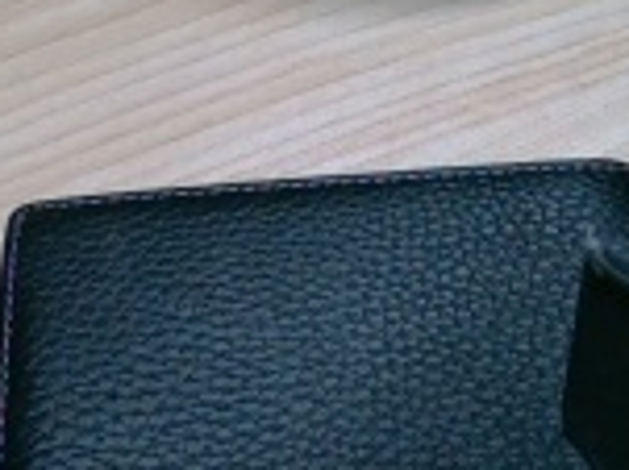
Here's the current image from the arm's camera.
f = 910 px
Euclidean distance the wallet at (310, 451) to the surface at (456, 293) - 0.039 meters
camera range to the surface at (535, 447) - 0.136 meters
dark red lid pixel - Dark red lid not visible
